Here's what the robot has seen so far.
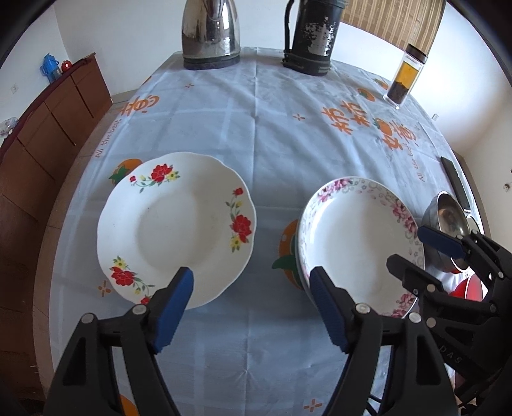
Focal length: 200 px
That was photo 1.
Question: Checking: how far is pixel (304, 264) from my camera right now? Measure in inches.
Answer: 6.5 inches

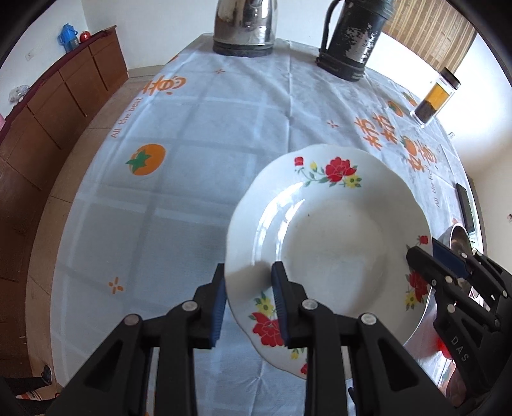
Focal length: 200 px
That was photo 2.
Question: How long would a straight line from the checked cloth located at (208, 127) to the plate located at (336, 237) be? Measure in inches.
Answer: 8.7 inches

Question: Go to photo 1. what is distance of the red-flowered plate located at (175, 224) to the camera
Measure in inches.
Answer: 8.2 inches

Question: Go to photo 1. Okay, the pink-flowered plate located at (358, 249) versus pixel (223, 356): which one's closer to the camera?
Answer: Pixel (223, 356)

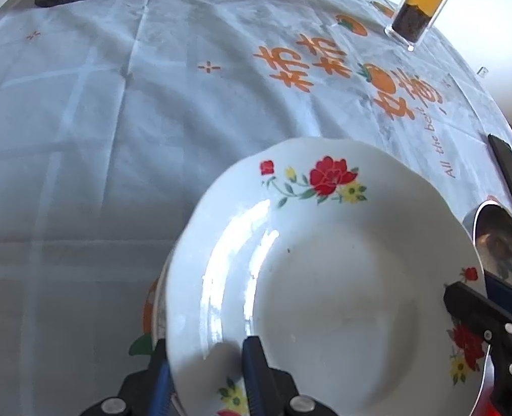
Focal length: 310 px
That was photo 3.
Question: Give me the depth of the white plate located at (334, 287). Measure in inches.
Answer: 6.0 inches

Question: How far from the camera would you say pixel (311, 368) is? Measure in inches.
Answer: 5.2 inches

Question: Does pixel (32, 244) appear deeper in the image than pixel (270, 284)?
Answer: Yes

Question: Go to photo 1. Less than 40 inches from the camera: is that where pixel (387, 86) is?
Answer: Yes

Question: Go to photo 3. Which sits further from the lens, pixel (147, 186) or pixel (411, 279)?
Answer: Pixel (147, 186)

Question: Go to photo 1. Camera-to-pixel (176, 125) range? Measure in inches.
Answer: 11.1 inches

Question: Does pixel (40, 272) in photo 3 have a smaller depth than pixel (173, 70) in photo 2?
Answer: Yes

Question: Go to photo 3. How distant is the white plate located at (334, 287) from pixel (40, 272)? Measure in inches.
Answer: 7.0 inches

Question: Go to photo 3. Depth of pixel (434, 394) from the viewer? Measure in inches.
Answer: 4.9 inches

